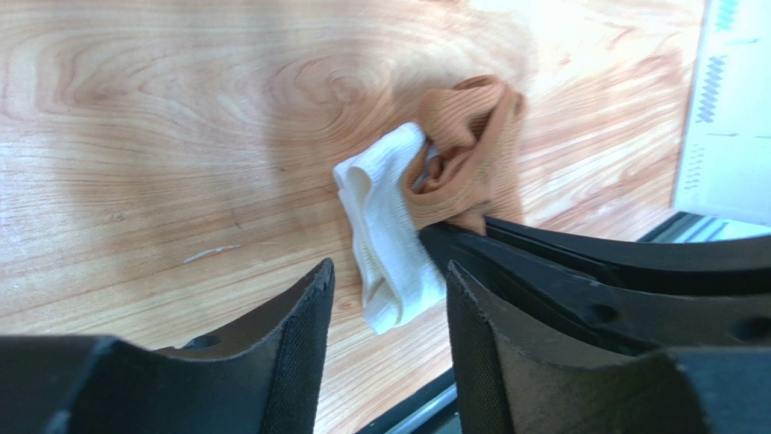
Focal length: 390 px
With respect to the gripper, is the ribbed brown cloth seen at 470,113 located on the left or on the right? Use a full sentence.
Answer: Relative to my fingers, the ribbed brown cloth seen at 470,113 is on my right.
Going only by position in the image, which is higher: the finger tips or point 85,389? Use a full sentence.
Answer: In the image, the finger tips appear higher than point 85,389.
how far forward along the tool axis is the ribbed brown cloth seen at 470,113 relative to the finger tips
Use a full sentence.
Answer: Along where the gripper points, the separation between its tips and the ribbed brown cloth seen at 470,113 is 0.043 m.
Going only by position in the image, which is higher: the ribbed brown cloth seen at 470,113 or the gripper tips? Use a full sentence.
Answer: The ribbed brown cloth seen at 470,113 is higher in the image.
